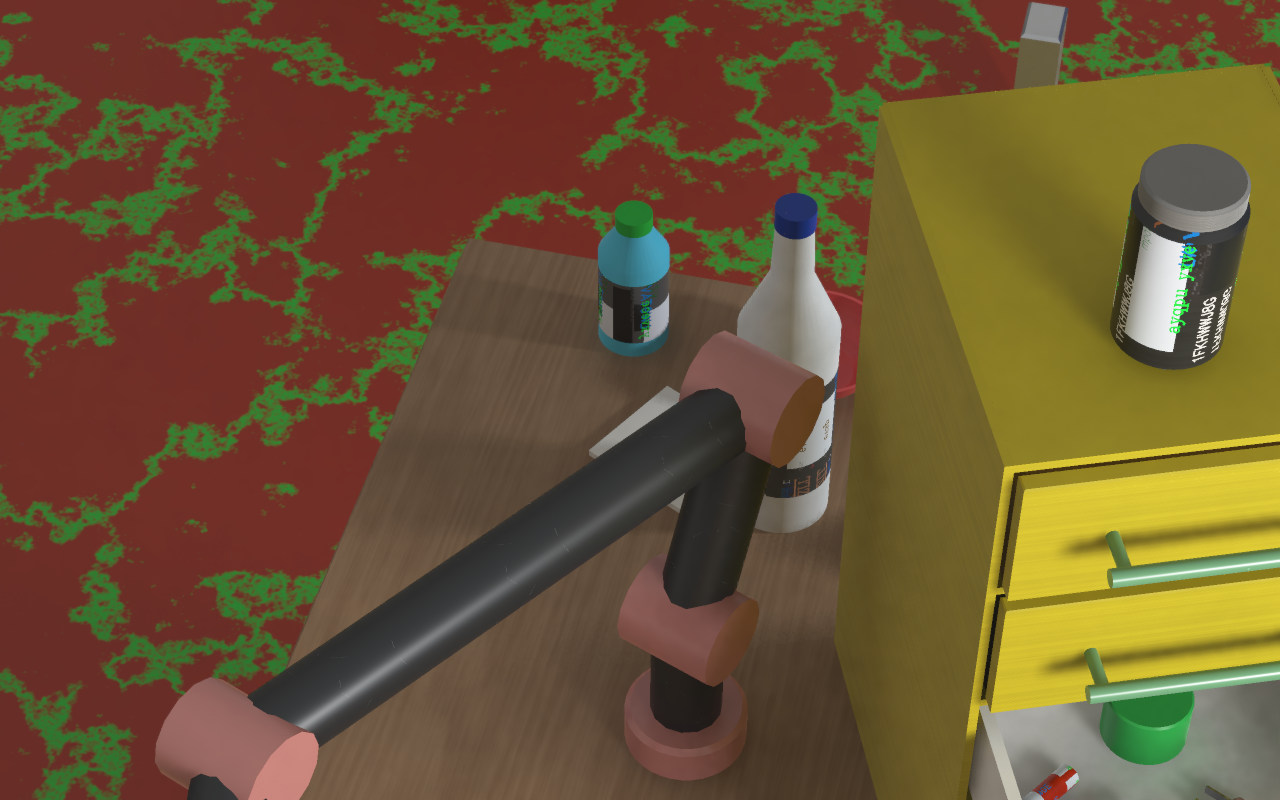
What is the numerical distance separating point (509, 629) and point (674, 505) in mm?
172

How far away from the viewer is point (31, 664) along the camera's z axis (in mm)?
3107

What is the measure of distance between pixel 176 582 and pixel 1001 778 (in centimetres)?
169.8

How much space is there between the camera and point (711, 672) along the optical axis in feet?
6.302

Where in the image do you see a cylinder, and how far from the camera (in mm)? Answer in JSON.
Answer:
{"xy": [1147, 727], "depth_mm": 1731}

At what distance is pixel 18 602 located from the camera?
3.169m

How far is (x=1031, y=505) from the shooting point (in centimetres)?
153.0

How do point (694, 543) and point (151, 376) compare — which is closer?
point (694, 543)

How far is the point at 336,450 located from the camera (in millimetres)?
3334

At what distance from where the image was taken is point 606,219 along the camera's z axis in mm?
3620

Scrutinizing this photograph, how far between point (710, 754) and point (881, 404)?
312mm

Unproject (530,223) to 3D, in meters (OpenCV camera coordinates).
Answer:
(-0.140, -0.225, 3.614)

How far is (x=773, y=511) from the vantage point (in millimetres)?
2156

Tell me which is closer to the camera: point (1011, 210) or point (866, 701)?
point (1011, 210)

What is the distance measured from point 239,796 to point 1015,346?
52.8cm

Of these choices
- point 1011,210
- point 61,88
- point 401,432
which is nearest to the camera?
point 1011,210

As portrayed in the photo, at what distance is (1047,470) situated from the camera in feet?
5.429

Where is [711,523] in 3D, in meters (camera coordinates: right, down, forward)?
(0.048, 0.082, 1.884)
